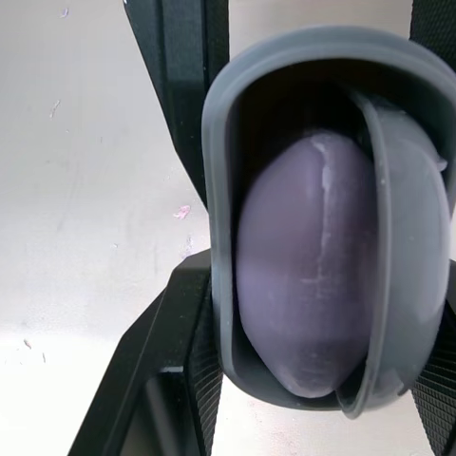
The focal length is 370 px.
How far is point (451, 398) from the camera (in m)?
0.063
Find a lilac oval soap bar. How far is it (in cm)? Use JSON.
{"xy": [306, 242], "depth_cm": 5.4}
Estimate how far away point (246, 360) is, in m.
0.070
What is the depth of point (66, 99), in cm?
13.4
